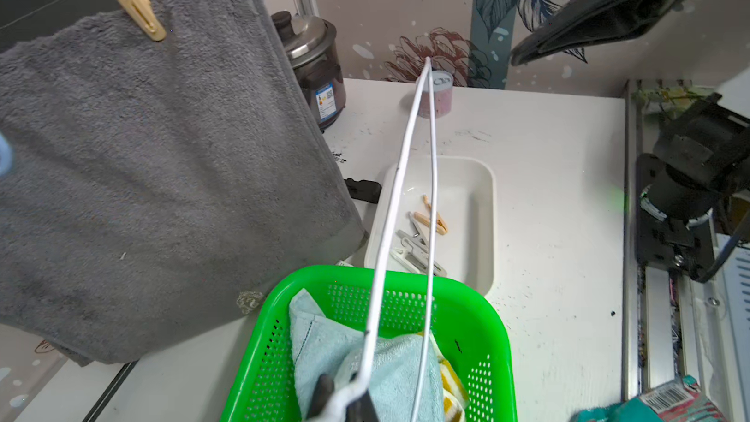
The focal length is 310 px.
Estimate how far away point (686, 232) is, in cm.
39.8
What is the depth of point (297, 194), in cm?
37.8
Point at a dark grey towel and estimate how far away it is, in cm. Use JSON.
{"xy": [170, 194], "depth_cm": 33.0}
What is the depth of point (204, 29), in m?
0.243
